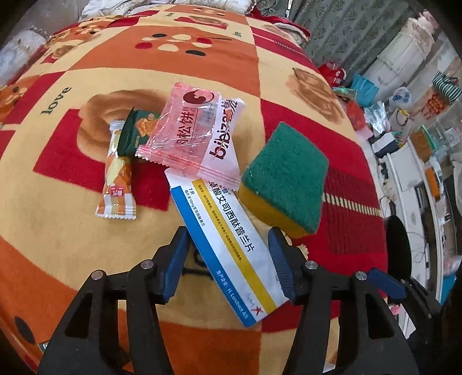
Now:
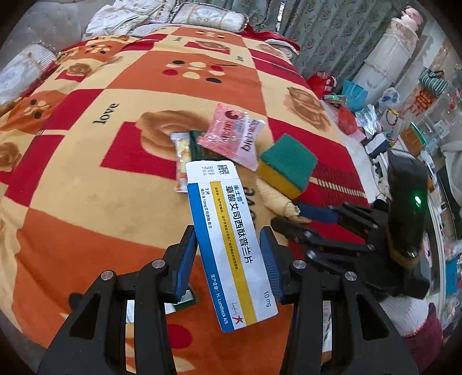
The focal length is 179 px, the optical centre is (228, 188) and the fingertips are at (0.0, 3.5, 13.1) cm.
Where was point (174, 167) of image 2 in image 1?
[102, 172]
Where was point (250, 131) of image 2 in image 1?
[225, 121]
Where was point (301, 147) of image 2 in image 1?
[306, 143]
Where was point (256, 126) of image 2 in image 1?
[234, 110]
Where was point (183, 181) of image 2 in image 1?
[108, 199]
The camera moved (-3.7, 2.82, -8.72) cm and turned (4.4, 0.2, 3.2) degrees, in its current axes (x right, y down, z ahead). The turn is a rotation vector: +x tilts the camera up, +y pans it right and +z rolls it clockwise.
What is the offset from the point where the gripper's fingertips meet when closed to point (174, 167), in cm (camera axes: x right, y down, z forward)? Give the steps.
In image 1: (102, 172)
Lens distortion: too large to triangulate
Estimated depth ≈ 20.9 cm
Right of the camera ≈ -6.6 cm
Down from the camera ≈ -2.7 cm
From the fingertips = (right, down, depth) - fingertips = (-6.6, -2.7, 20.9) - (0.0, 3.5, 13.1) = (-6.6, -6.2, 7.8) cm
If I closed now, would that point be between the fingertips? no
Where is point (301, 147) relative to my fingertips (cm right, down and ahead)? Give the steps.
In image 1: (306, 143)
Lens distortion: small
Corrected for the turn = (306, 143) rotated by (-4.4, -0.2, -3.2) degrees = (302, 153)
Parallax in y = 153 - 147 = 6 px, too small to triangulate
Estimated depth ≈ 25.0 cm
Right of the camera ≈ 11.0 cm
Down from the camera ≈ -6.3 cm
From the fingertips = (right, down, depth) - fingertips = (11.0, -6.3, 25.0) - (0.0, 3.5, 13.1) = (11.0, -9.8, 11.9) cm
If I closed now, would that point be between the fingertips? no
